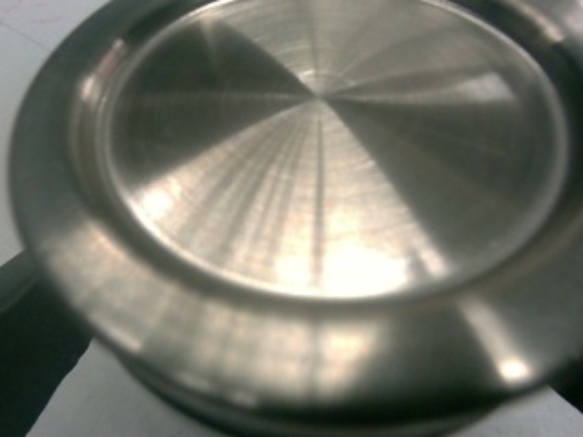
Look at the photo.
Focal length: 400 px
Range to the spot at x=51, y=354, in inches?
2.8 in
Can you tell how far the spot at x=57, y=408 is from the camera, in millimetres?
120 mm
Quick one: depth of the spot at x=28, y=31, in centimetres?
24.3 cm
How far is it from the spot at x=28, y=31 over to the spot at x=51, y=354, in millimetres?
261 mm
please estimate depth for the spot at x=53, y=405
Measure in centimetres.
12.1 cm
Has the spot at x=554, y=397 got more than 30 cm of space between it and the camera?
no
